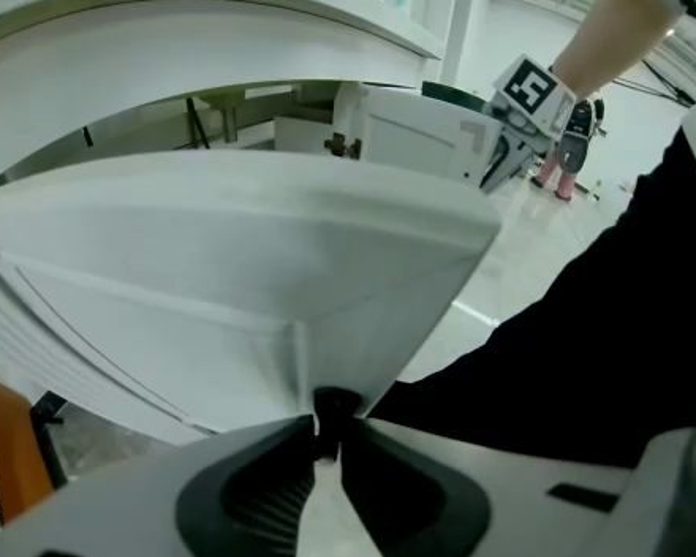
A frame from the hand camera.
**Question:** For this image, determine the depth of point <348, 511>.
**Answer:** Around 17 inches.

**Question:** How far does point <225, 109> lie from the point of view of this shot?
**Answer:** Around 17 inches.

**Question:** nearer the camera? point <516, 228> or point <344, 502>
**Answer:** Point <344, 502>.

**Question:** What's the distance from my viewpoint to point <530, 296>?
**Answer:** Around 41 inches.

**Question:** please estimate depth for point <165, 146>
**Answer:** Around 20 inches.

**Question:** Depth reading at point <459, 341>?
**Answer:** Around 33 inches.

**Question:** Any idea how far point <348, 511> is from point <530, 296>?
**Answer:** Around 47 inches.

